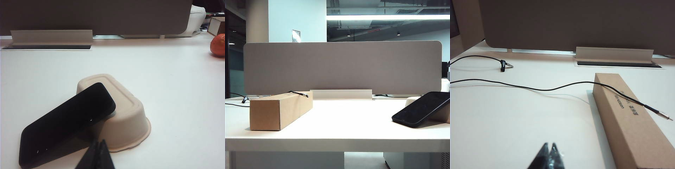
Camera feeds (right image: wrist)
How far would my fingertips travel in a straight line to get to the cardboard box seen at (x=632, y=123) (centimetres)?
Answer: 20.9 centimetres.
